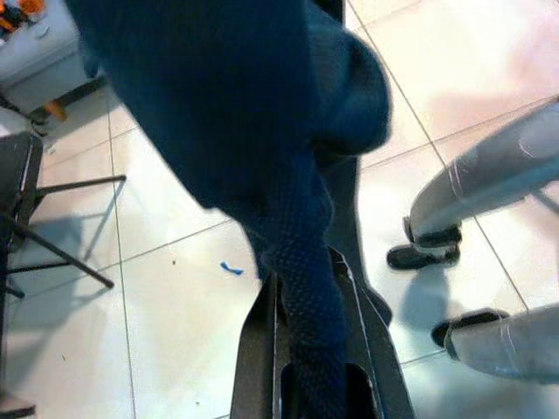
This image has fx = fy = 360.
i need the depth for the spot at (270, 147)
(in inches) Estimated at 2.6 in.
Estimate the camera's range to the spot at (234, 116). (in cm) 6.4 cm or so.
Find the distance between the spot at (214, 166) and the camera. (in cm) About 6.8 cm from the camera.
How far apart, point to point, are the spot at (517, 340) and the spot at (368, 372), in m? 0.469 m or so.
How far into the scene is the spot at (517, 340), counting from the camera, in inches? About 16.7 in from the camera.
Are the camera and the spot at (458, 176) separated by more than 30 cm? yep
